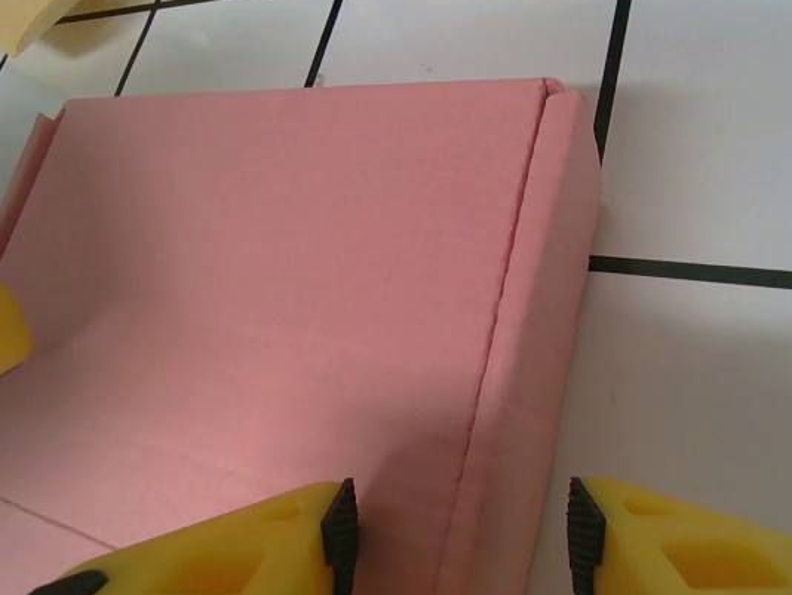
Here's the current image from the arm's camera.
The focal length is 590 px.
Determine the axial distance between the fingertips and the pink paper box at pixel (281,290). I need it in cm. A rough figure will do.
4cm
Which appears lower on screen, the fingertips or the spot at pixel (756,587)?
the spot at pixel (756,587)
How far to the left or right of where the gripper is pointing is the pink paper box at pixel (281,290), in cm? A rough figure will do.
left by 4cm
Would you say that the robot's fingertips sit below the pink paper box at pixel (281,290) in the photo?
yes
